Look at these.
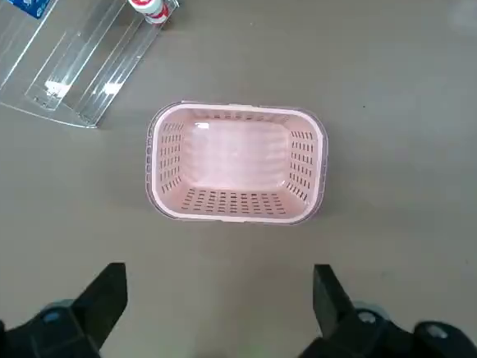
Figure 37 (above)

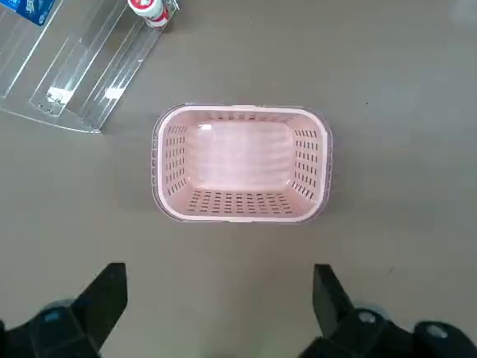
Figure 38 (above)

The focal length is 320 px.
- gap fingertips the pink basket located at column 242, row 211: 43 cm
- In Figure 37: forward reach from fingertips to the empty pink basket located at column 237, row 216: 39 cm
